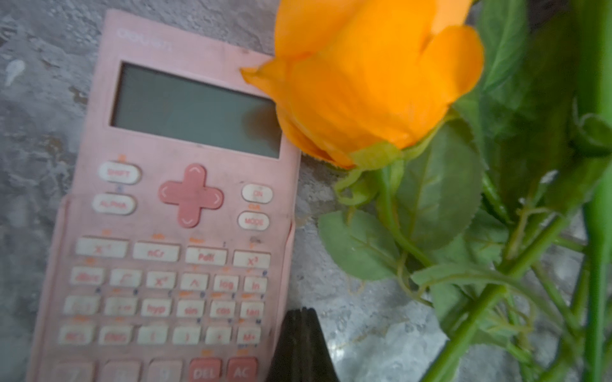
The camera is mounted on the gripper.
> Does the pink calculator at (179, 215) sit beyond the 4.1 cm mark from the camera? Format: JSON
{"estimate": true}
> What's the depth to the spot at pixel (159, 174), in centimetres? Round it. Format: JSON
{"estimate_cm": 8}
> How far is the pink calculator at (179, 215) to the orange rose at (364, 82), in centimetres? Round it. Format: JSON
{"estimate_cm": 7}
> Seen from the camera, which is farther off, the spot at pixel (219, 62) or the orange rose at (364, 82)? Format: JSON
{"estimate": "spot at pixel (219, 62)"}
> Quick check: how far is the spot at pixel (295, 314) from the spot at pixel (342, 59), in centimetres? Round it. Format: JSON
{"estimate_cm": 9}
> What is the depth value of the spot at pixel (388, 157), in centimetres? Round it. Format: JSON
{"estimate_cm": 7}
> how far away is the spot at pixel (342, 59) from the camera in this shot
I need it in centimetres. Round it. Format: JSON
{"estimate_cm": 5}
